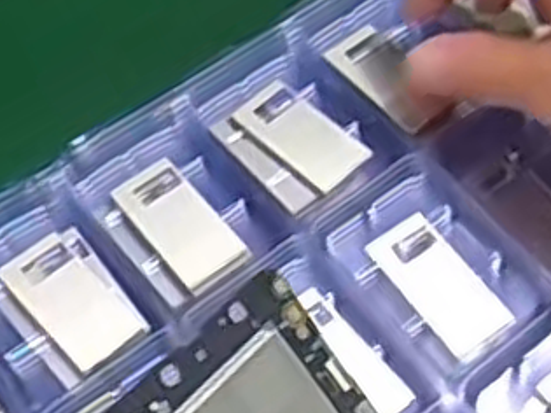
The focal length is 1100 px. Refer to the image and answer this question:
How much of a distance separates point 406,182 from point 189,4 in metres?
0.316

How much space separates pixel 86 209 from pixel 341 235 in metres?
0.079

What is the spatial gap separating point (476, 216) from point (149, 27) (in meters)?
0.350

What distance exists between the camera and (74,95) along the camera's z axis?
2.170ft

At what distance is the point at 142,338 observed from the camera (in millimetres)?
316

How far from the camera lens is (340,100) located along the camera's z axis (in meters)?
0.364

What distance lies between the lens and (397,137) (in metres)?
0.348

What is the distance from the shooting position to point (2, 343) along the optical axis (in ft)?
1.088

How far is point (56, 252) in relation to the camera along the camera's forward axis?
1.094ft

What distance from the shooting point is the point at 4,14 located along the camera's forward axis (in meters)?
0.663

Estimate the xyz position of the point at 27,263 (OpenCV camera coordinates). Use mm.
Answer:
(-73, 17, 329)

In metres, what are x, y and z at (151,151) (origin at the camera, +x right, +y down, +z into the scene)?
(-0.040, -0.018, 0.353)

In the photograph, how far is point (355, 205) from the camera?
34.7 cm

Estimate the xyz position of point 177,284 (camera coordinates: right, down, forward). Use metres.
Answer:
(-0.029, 0.023, 0.331)

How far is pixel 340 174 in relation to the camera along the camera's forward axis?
0.347 meters
